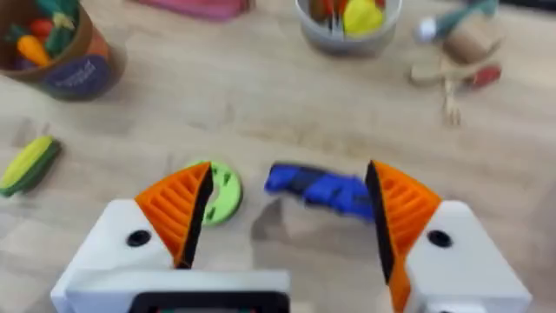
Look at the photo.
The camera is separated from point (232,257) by 40.8 cm.
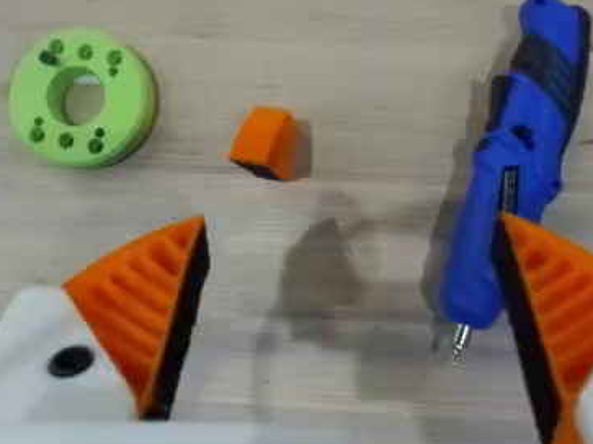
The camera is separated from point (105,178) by 40.4 cm.
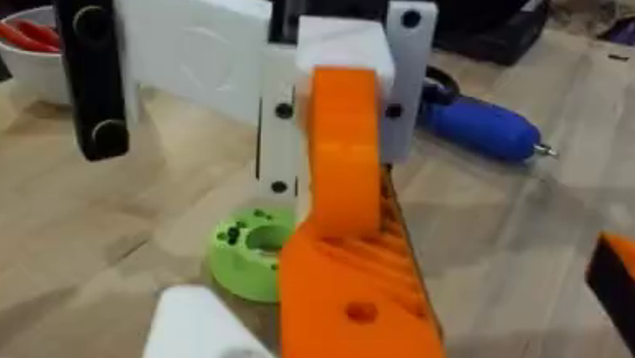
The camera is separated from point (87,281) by 40.7 cm.
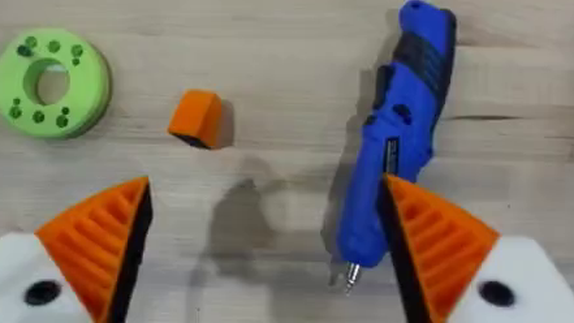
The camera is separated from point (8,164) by 38.1 cm.
